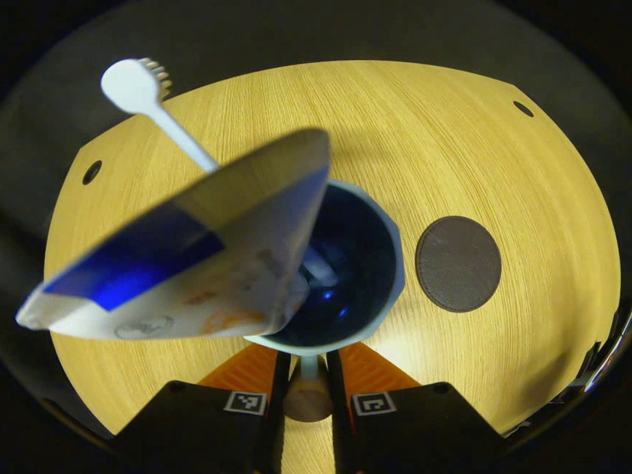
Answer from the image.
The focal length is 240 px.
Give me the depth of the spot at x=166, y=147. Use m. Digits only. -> 0.344
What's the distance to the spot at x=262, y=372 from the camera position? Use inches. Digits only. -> 3.3
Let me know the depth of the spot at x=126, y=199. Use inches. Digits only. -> 12.8
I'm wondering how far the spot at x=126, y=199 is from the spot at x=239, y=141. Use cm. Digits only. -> 25.5
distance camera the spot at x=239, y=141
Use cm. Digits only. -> 32.9
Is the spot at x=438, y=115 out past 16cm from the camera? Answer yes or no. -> Yes
